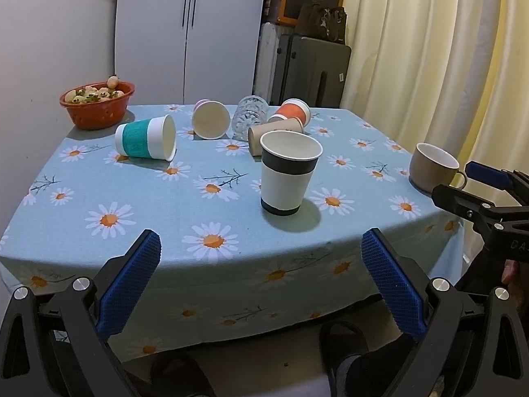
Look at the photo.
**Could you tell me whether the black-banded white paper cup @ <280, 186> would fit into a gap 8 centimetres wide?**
yes

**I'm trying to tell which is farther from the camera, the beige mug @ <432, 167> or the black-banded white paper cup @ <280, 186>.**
the beige mug

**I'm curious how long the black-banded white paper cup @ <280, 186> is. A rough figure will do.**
11 centimetres

